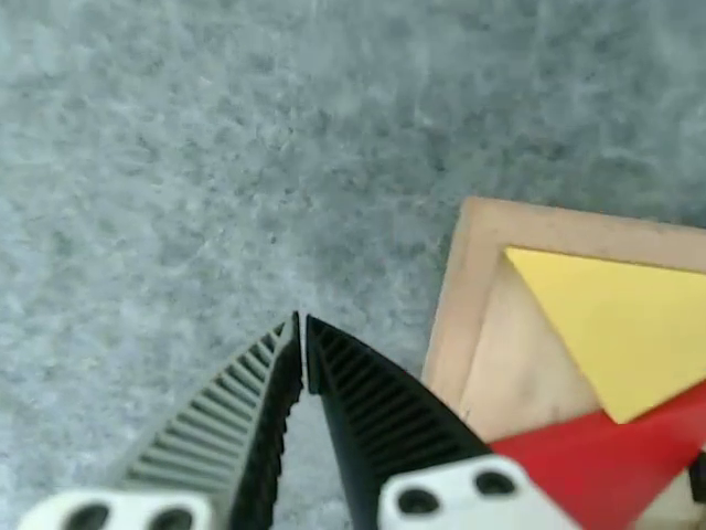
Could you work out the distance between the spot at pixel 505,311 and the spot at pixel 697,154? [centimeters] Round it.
Approximately 6 centimeters
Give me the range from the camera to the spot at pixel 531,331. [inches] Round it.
Approximately 6 inches
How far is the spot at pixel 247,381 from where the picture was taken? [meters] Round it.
Approximately 0.10 meters
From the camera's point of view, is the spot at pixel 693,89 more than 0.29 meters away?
Nope
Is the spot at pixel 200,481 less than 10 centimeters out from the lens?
Yep
